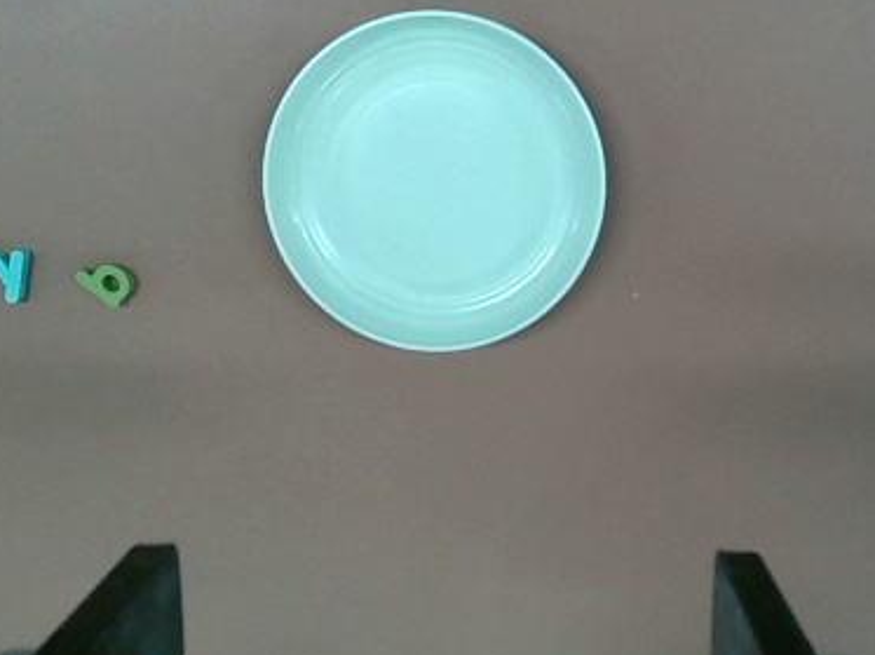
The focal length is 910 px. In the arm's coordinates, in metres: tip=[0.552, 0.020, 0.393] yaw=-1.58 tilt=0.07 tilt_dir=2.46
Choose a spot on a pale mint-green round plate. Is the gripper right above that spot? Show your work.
Pale mint-green round plate: at (432, 153)
Where the gripper would land: (520, 228)
Error right in the picture: about -0.051 m
Error up in the picture: about 0.046 m
Picture right, in the arm's axes = (cos(yaw), sin(yaw)) = (cos(-1.58), sin(-1.58)) = (-0.009, -1.000)
Picture up, in the arm's axes = (-sin(yaw), cos(yaw)) = (1.000, -0.009)
Move = error right * picture right + error up * picture up = -0.051 * (-0.009, -1.000) + 0.046 * (1.000, -0.009) = (0.046, 0.051) m
Goal = tip + move = (0.552, 0.020) + (0.046, 0.051) = (0.598, 0.071) m
Distance to move = sqrt(0.046^2 + 0.051^2) = 0.069 m
Lined up (within 0.02 m)? 0.069 >= 0.02, so no
